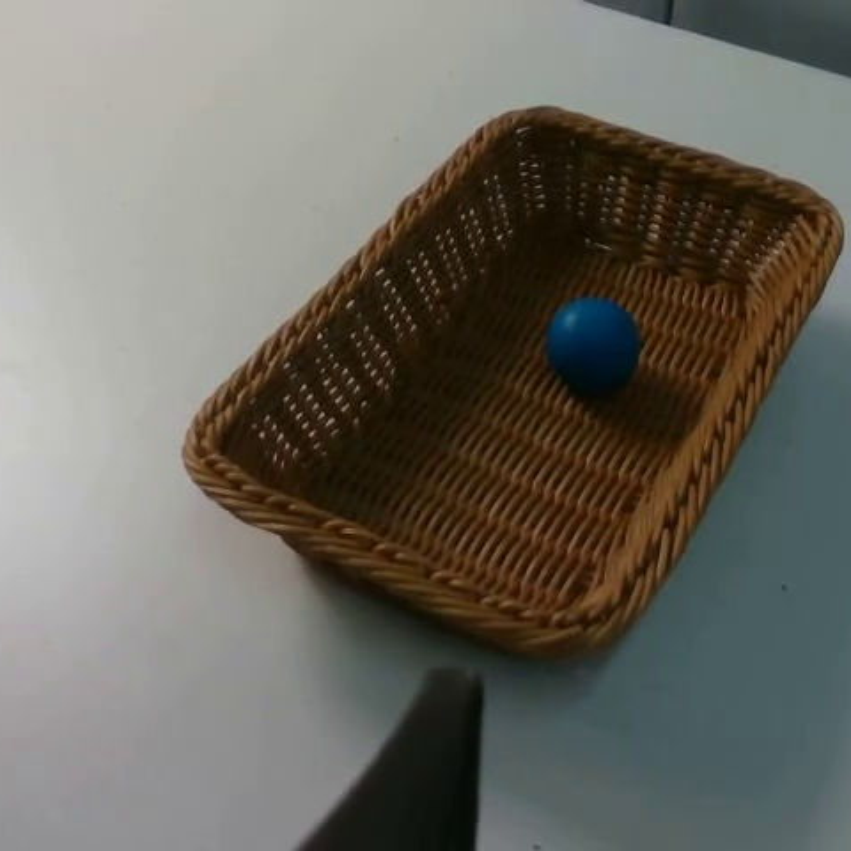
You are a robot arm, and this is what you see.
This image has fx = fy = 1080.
The ball: how wide? Round it. Answer: Approx. 2 inches.
